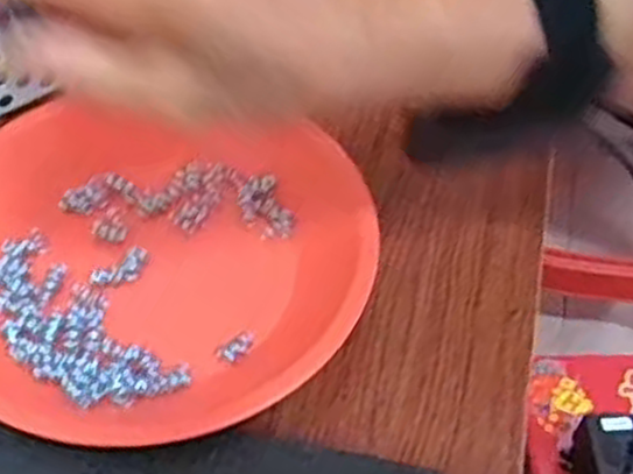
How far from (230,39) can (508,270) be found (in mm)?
205

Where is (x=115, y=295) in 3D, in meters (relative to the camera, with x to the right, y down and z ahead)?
(-0.088, 0.026, 0.406)

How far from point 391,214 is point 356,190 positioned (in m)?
0.040

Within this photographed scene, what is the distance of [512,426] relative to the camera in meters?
0.376

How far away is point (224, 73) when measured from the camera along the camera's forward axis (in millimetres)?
276

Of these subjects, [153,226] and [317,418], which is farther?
[153,226]

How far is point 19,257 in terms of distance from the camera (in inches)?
16.41

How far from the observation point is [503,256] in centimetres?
43.0

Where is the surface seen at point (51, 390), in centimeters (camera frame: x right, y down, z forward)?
(-10.5, 6.1, 36.7)

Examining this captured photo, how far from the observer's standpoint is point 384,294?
0.420 m

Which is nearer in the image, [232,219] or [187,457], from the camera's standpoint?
[187,457]

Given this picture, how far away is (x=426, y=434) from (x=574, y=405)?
1.591ft

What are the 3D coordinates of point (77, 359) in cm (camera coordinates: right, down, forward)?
(-9.9, 5.0, 38.2)

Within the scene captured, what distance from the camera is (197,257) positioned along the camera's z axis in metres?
0.424

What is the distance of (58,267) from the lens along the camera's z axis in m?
0.415

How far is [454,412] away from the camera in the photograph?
15.03 inches

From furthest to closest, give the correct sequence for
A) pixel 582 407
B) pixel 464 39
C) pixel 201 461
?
pixel 582 407 > pixel 201 461 > pixel 464 39

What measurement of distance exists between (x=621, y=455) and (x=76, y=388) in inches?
20.32

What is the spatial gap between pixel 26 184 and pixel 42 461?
145 mm

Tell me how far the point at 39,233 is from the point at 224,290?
0.092 metres

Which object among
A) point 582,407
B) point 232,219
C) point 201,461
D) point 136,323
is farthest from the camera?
point 582,407

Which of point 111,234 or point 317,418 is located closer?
point 317,418

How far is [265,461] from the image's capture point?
356mm
